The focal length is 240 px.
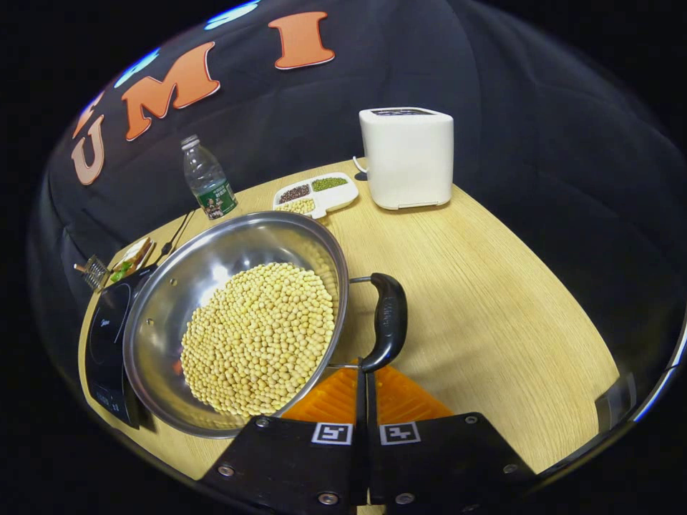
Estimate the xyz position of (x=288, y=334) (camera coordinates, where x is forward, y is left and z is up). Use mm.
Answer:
(193, 51, -78)

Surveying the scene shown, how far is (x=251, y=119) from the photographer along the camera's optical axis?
1.569 ft

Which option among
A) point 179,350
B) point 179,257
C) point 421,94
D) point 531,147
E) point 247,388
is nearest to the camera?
point 247,388

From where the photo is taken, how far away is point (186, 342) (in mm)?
207

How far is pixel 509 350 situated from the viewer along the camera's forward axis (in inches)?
5.35

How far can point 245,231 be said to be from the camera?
0.884 feet

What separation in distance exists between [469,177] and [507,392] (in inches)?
29.54

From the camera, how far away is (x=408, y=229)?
11.23 inches

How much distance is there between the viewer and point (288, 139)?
1.789 feet

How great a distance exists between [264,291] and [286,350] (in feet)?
0.280

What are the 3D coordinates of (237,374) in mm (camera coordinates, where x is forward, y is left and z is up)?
(167, 100, -119)

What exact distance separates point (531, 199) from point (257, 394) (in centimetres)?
78.5

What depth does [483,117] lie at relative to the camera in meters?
0.487

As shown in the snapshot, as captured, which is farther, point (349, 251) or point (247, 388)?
point (349, 251)

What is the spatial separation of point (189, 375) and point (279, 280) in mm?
166

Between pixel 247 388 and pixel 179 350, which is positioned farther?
pixel 179 350

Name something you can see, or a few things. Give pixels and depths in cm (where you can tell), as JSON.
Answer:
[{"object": "steel pot", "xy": [190, 286], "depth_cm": 25.1}, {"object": "water bottle", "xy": [207, 179]}, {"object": "black induction cooktop", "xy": [104, 336]}, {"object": "white boxy appliance", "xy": [407, 157], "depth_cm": 25.2}]

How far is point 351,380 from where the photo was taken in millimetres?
107
